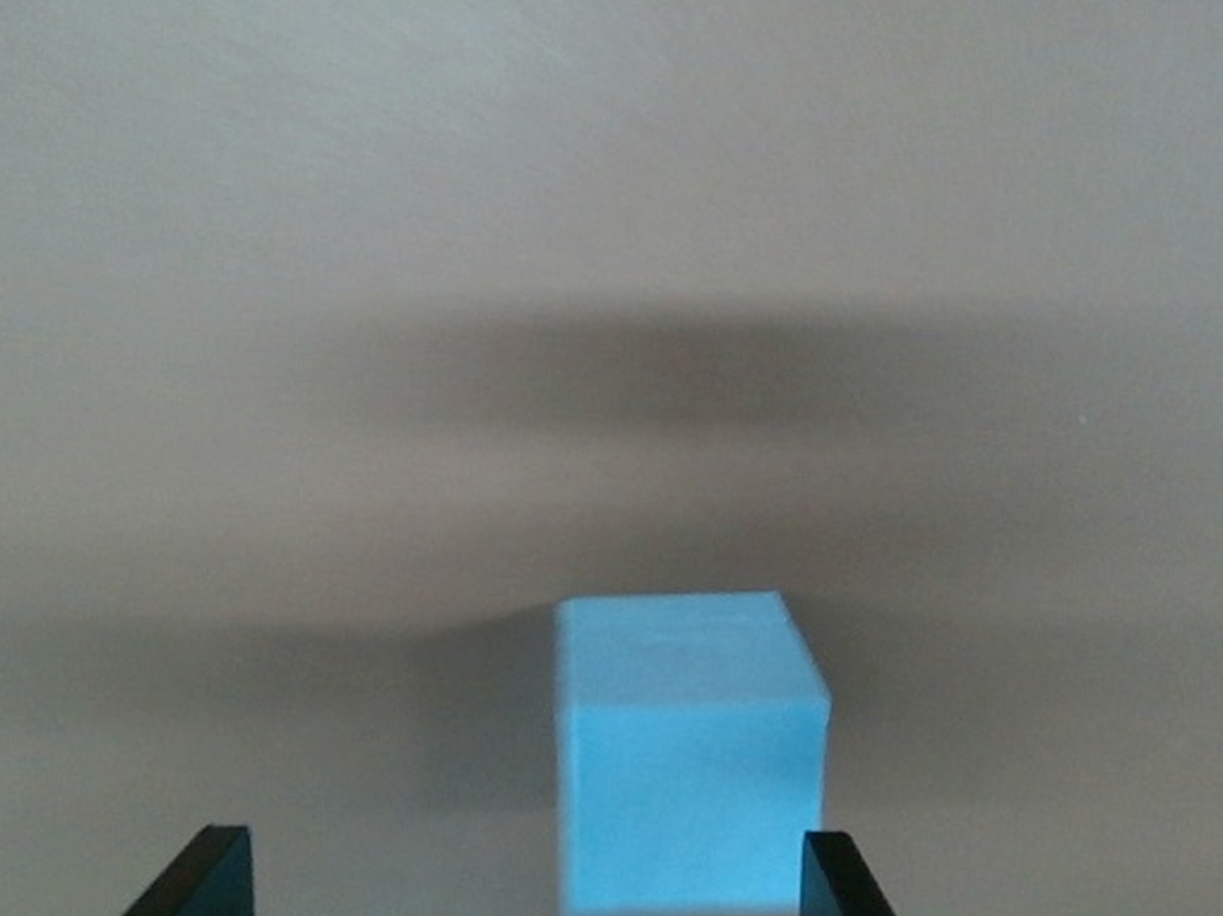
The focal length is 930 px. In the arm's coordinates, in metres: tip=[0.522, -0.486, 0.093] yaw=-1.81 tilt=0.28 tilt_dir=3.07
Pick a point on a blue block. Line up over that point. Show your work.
Blue block: at (690, 708)
Where the gripper would land: (533, 593)
Error right in the image ≈ 0.034 m
Error up in the image ≈ 0.004 m
Image right, in the arm's axes = (cos(yaw), sin(yaw)) = (cos(-1.81), sin(-1.81)) = (-0.237, -0.972)
Image up, in the arm's axes = (-sin(yaw), cos(yaw)) = (0.972, -0.237)
Move = error right * image right + error up * image up = 0.034 * (-0.237, -0.972) + 0.004 * (0.972, -0.237) = (-0.004, -0.034) m
Goal = tip + move = (0.522, -0.486) + (-0.004, -0.034) = (0.518, -0.520) m
Length of the move = sqrt((-0.004)^2 + (-0.034)^2) = 0.034 m
Lined up already (within 0.02 m)? 0.034 >= 0.02, so no
